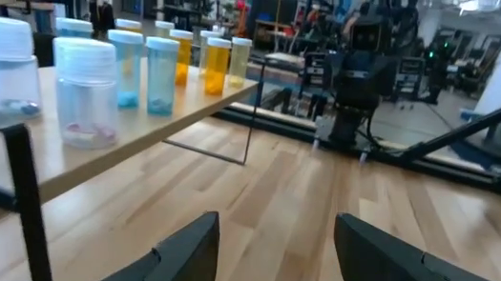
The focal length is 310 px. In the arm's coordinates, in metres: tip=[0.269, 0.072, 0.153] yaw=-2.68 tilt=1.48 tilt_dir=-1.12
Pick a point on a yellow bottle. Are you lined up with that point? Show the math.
Yellow bottle: pixel (219, 46)
Going straight down, the gripper lands: below the image
Error right in the image ≈ -0.057 m
Error up in the image ≈ 0.276 m
Image right, in the arm's axes = (cos(yaw), sin(yaw)) = (cos(-2.68), sin(-2.68)) = (-0.895, -0.445)
Image up, in the arm's axes = (-sin(yaw), cos(yaw)) = (0.445, -0.895)
Move = error right × image right + error up × image up = -0.057 × (-0.895, -0.445) + 0.276 × (0.445, -0.895) = (0.174, -0.222) m
Goal = tip + move = (0.269, 0.072) + (0.174, -0.222) = (0.443, -0.150) m
Length of the move = √(0.174² + (-0.222)²) = 0.282 m
Lined up (within 0.02 m)? 0.282 ≥ 0.02, so no
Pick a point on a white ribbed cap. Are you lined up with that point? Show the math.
White ribbed cap: pixel (181, 33)
Going straight down, the gripper lands: below the image
Error right in the image ≈ -0.103 m
Error up in the image ≈ 0.294 m
Image right, in the arm's axes = (cos(yaw), sin(yaw)) = (cos(-2.68), sin(-2.68)) = (-0.895, -0.445)
Image up, in the arm's axes = (-sin(yaw), cos(yaw)) = (0.445, -0.895)
Move = error right × image right + error up × image up = -0.103 × (-0.895, -0.445) + 0.294 × (0.445, -0.895) = (0.223, -0.217) m
Goal = tip + move = (0.269, 0.072) + (0.223, -0.217) = (0.492, -0.145) m
Length of the move = √(0.223² + (-0.217)²) = 0.311 m
Lined up (within 0.02 m)? 0.311 ≥ 0.02, so no
